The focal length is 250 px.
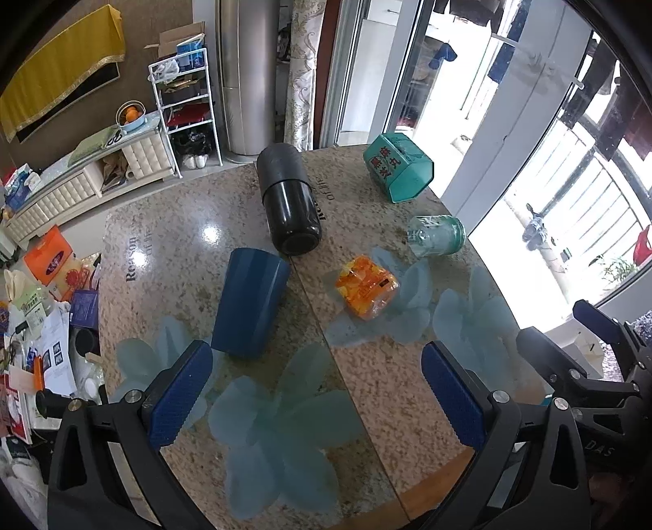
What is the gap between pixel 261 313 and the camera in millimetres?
257

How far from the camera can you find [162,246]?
33.4 centimetres

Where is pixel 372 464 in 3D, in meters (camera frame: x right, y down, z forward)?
(0.057, 0.237, 0.227)

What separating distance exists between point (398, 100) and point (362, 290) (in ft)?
3.203

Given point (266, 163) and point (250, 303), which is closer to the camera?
point (250, 303)

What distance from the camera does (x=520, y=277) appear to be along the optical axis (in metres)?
1.488

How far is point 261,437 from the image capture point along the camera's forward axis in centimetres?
23.0

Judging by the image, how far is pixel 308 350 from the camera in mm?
291

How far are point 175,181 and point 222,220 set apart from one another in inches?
55.64

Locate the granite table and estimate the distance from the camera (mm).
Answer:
[171,244], 339 mm

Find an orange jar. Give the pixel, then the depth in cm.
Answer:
(365, 290), 27.5 cm

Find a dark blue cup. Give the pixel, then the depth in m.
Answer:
(249, 304), 0.251 m

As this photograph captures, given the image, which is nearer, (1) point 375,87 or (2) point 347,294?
(2) point 347,294

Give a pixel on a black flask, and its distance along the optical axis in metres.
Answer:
[287,208], 0.312 metres

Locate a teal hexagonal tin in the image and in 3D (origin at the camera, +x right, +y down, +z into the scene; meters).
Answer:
[398,167], at (0.115, -0.156, 0.369)

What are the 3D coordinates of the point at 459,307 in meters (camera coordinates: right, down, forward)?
(0.207, 0.064, 0.348)

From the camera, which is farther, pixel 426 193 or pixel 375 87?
pixel 375 87

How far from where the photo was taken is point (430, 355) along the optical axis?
0.102 metres

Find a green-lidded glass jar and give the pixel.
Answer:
[438, 235]

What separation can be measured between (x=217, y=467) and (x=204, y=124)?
1689 millimetres

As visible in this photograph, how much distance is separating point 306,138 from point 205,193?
1279mm

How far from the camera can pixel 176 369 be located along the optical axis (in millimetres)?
78

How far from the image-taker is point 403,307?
0.337m
